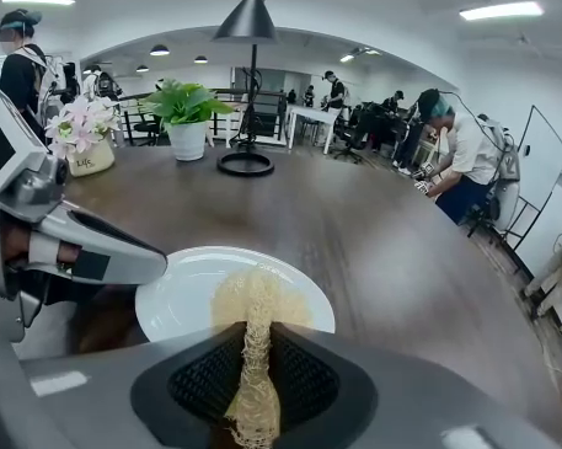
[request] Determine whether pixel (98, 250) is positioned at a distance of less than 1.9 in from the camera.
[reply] no
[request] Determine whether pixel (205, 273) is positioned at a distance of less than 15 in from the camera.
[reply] yes
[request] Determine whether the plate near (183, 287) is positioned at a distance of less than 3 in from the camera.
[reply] no
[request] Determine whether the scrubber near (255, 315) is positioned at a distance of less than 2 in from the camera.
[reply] no
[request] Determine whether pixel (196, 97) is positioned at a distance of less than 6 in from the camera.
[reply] no
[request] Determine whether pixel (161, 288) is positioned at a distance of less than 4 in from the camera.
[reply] no
